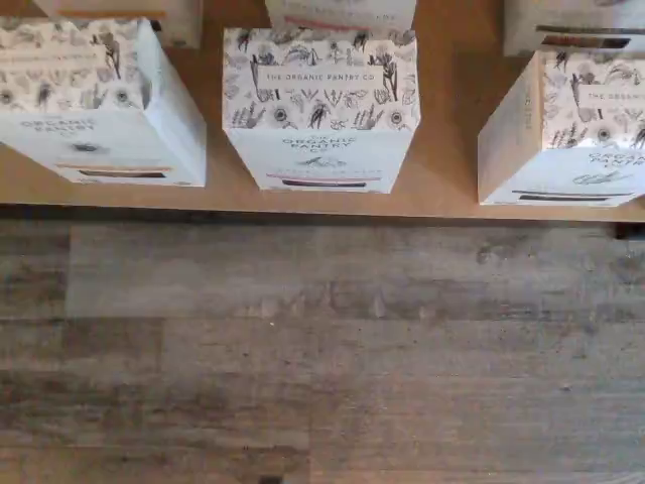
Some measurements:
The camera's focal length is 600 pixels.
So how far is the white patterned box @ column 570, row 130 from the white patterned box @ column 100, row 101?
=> 0.284 metres
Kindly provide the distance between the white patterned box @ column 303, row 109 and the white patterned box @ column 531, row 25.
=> 0.244 metres
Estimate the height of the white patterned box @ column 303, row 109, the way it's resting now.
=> 0.188 metres
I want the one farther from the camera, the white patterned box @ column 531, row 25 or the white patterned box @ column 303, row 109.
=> the white patterned box @ column 531, row 25
